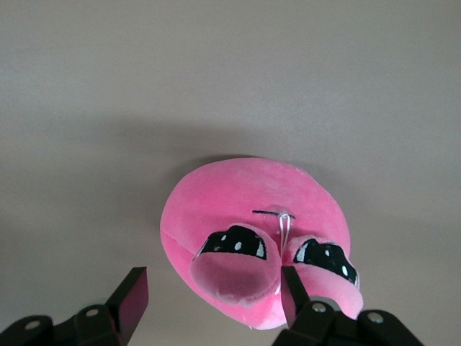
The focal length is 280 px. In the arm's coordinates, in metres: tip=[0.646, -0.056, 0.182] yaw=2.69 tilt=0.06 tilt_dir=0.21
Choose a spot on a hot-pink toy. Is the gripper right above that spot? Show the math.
Hot-pink toy: pixel (242, 218)
Going straight down, the gripper lands at: (215, 265)
Error right in the image ≈ 0.017 m
Error up in the image ≈ 0.017 m
Image right, in the arm's axes = (cos(yaw), sin(yaw)) = (cos(2.69), sin(2.69)) = (-0.900, 0.436)
Image up, in the arm's axes = (-sin(yaw), cos(yaw)) = (-0.436, -0.900)
Move = error right × image right + error up × image up = 0.017 × (-0.900, 0.436) + 0.017 × (-0.436, -0.900) = (-0.023, -0.008) m
Target = tip + move = (0.646, -0.056) + (-0.023, -0.008) = (0.623, -0.064) m
Length of the move = √((-0.023)² + (-0.008)²) = 0.024 m
Lined up (within 0.02 m)? 0.024 ≥ 0.02, so no
